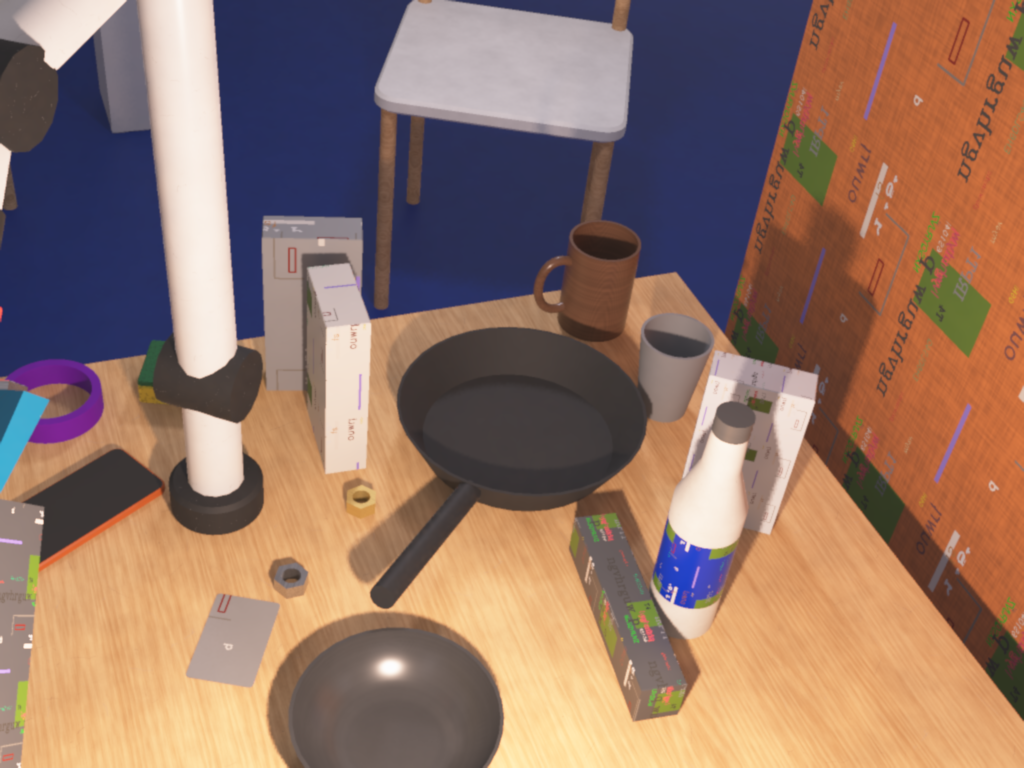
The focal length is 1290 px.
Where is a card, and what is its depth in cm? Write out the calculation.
Position in the image: (233, 640)
Edges: (203, 630), (264, 651)
Apparent size = √((264 - 203)² + (651 - 630)²) = 65 px
Physical size ≈ 5.4 cm
Distance = focal length · physical size / apparent size = 1290 · 5.4 / 65 = 107.2 cm
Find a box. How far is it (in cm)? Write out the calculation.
Position in the image: (626, 618)
Edges: (590, 516), (664, 716)
Apparent size = √((664 - 590)² + (716 - 516)²) = 213 px
Physical size ≈ 18.8 cm
Distance = focal length · physical size / apparent size = 1290 · 18.8 / 213 = 113.9 cm
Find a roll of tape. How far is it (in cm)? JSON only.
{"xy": [68, 376], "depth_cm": 124.6}
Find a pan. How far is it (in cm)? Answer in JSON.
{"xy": [511, 429], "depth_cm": 126.2}
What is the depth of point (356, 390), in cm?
113.9
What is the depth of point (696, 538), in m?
1.013
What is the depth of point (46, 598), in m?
1.058
